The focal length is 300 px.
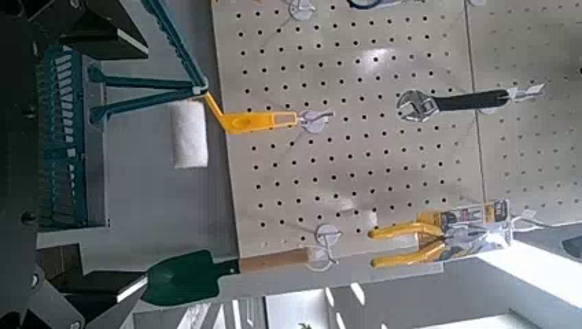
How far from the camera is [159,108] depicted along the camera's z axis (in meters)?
0.476

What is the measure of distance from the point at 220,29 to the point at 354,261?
42.1 cm

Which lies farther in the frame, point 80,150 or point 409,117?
point 409,117

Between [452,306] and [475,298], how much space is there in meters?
0.117

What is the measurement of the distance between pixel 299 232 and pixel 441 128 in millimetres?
276

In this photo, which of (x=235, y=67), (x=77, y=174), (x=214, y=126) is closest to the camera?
(x=77, y=174)

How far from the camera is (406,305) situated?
132.1 centimetres

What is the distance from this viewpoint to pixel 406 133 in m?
0.463

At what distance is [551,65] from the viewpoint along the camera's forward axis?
0.479 metres

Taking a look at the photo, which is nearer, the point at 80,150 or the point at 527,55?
the point at 80,150

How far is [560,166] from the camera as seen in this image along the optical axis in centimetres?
48.1

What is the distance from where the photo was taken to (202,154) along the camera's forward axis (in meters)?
0.364

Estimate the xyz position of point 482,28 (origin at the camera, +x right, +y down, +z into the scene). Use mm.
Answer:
(304, -222, 470)

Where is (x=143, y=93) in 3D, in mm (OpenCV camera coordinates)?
(-240, -117, 476)

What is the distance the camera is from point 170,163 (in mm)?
477

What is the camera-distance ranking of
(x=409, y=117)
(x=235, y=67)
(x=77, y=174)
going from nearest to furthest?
(x=77, y=174)
(x=409, y=117)
(x=235, y=67)

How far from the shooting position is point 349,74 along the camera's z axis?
45.5 cm

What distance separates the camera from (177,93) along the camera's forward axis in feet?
1.022

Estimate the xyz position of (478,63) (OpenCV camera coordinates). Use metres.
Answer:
(0.297, -0.165, 0.470)

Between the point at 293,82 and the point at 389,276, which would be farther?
the point at 389,276

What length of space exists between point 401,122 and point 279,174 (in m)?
0.206

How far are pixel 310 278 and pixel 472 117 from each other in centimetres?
36.7

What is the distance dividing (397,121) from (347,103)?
0.083m
